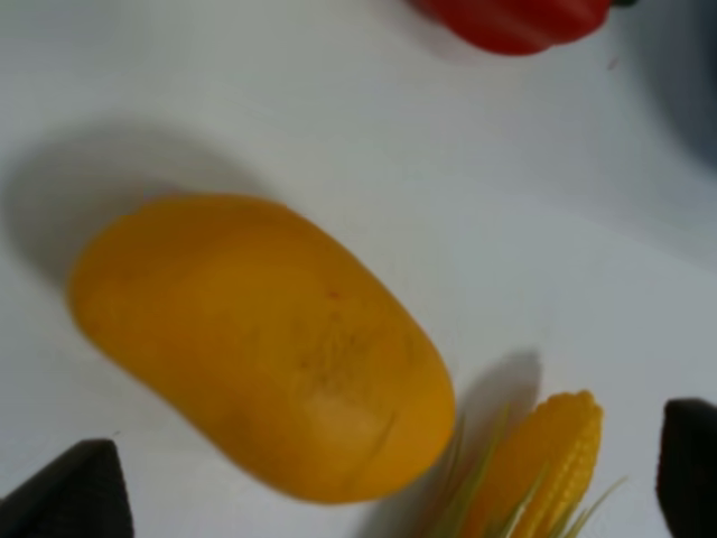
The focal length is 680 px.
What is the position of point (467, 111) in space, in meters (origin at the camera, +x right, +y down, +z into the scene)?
(0.036, -0.050, 0.222)

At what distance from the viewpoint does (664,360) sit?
29.6 centimetres

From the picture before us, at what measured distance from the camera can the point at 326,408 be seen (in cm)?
14.9

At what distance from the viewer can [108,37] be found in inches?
6.55

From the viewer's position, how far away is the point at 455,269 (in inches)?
9.08

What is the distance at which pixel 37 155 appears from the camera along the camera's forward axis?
0.162 m

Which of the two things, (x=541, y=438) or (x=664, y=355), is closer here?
(x=541, y=438)

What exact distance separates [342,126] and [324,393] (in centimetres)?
8.7

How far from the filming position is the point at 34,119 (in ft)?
0.528

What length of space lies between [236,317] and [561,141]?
0.151 metres

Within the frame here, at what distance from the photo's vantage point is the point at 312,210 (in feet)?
0.659

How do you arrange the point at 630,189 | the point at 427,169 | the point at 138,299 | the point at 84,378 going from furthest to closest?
the point at 630,189
the point at 427,169
the point at 84,378
the point at 138,299

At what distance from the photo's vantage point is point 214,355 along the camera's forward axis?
0.469 ft

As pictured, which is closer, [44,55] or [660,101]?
[44,55]

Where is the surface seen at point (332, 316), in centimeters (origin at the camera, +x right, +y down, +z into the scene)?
(-0.6, 1.1, 15.1)

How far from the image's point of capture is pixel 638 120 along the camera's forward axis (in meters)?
0.262

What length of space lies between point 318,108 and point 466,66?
2.15 inches

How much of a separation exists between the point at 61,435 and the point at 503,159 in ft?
0.521

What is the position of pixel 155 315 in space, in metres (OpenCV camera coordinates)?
(-0.042, 0.010, 0.142)

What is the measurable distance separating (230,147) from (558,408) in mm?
149

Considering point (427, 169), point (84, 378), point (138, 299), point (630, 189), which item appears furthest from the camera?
point (630, 189)
